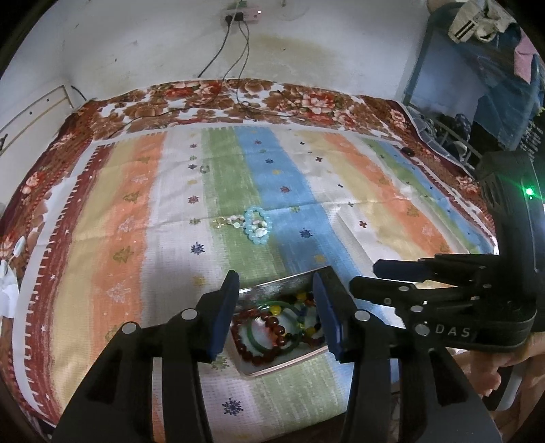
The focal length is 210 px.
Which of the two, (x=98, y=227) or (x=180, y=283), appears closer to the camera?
(x=180, y=283)

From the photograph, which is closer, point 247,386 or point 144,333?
point 144,333

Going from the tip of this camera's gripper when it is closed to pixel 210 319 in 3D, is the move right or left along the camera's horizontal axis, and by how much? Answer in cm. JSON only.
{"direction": "left", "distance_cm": 2.7}

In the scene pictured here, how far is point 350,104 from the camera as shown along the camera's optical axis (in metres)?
0.93

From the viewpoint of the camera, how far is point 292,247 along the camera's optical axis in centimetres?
35.0

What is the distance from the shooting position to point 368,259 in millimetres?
349

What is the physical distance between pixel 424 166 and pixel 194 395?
106.2cm

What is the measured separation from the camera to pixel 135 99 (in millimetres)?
679

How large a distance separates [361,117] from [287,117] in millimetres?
469

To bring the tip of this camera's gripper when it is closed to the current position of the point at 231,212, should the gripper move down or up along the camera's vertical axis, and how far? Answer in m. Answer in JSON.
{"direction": "up", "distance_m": 0.057}

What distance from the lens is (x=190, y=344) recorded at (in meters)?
0.06

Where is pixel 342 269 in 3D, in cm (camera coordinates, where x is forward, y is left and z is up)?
(33.2, -11.0, -7.3)

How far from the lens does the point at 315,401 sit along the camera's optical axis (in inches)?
7.28

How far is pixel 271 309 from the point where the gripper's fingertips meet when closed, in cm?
15.7

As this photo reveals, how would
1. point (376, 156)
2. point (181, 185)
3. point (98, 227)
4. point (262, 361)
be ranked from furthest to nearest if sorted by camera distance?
point (376, 156), point (181, 185), point (98, 227), point (262, 361)

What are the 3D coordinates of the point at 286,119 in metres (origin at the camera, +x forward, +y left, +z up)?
(0.767, -0.042, 0.424)

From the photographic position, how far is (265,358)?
21.9cm

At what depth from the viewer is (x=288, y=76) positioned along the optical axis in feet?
3.03

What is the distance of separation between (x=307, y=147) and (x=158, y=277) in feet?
1.78

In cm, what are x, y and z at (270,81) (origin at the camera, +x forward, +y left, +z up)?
(91.6, 3.1, 75.7)

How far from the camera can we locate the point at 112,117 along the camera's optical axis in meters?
0.58

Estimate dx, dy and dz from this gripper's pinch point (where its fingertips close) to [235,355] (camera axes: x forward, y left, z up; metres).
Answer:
(0.081, 0.048, -0.120)

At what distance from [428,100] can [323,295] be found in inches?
71.97

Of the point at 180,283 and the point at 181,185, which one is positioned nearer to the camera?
the point at 180,283

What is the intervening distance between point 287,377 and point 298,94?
106.3cm

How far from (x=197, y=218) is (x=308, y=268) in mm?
209

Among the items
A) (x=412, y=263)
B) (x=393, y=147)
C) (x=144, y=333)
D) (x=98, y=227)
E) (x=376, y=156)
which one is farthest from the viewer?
(x=393, y=147)
